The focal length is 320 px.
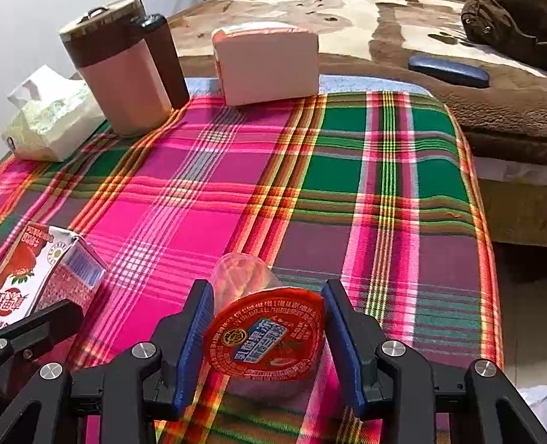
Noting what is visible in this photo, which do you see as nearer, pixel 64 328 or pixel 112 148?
pixel 64 328

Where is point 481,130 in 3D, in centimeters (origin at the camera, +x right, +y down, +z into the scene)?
(27.1, -11.6, 33.7)

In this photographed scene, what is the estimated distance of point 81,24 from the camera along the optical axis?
203 millimetres

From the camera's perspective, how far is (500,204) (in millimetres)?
392

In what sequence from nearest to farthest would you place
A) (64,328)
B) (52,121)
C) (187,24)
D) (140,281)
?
(64,328)
(140,281)
(52,121)
(187,24)

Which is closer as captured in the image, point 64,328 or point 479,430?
point 479,430

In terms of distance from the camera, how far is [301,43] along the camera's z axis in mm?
249

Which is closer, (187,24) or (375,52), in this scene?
(375,52)

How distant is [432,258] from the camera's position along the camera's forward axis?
0.499 feet

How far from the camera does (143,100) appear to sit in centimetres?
27.4

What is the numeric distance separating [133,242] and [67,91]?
248mm

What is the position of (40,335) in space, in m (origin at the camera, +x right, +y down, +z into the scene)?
(-0.098, 0.049, 0.102)

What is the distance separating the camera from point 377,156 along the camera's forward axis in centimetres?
21.6

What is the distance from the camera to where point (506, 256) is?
63.0 cm

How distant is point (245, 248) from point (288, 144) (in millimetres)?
101

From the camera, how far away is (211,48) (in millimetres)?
624

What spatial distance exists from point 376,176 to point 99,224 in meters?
0.199

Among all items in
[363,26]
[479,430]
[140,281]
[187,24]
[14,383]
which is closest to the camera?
[479,430]

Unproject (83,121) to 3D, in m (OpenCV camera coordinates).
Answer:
(-0.213, -0.111, 0.301)

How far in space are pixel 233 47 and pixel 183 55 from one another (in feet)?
1.474

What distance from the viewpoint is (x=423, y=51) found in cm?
50.8

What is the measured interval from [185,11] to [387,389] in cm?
120.7

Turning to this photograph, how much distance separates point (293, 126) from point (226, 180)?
0.078m
